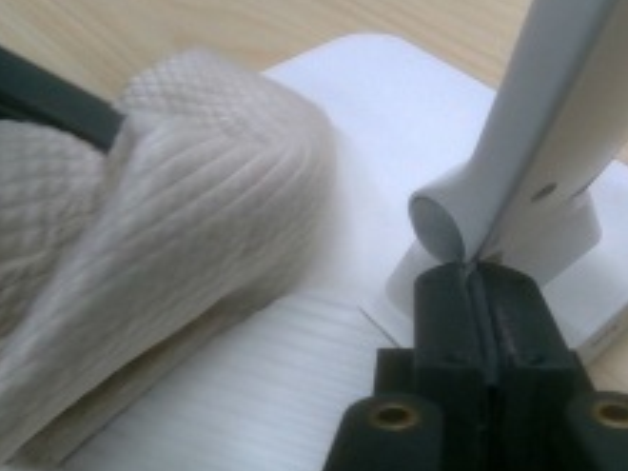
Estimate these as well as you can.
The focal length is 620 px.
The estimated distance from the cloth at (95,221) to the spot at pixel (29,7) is 7.3 inches.
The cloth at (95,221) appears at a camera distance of 3.9 inches.
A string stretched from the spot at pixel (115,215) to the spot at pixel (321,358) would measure 1.6 inches.
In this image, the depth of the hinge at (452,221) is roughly 3.3 inches.
